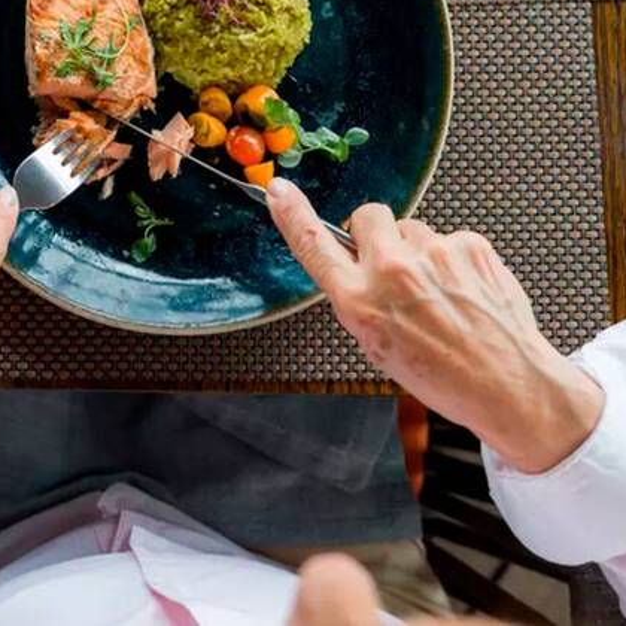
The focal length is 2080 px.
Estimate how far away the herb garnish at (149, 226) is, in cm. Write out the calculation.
Opposite edges: (136, 192), (139, 263)
Physical span ≈ 3.7 cm
Span in pixels = sqrt((139 - 136)^2 + (263 - 192)^2) = 71 px
Distance from the camera = focal length * physical span / span in pixels = 2080 * 3.7 / 71 = 108.4 cm
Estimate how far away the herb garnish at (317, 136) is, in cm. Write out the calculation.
Opposite edges: (265, 104), (367, 142)
Physical span ≈ 5.6 cm
Span in pixels = sqrt((367 - 265)^2 + (142 - 104)^2) = 109 px
Distance from the camera = focal length * physical span / span in pixels = 2080 * 5.6 / 109 = 106.9 cm
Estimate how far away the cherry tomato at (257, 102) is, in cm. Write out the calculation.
Opposite edges: (263, 84), (246, 119)
Physical span ≈ 2.0 cm
Span in pixels = sqrt((263 - 246)^2 + (119 - 84)^2) = 39 px
Distance from the camera = focal length * physical span / span in pixels = 2080 * 2.0 / 39 = 106.7 cm
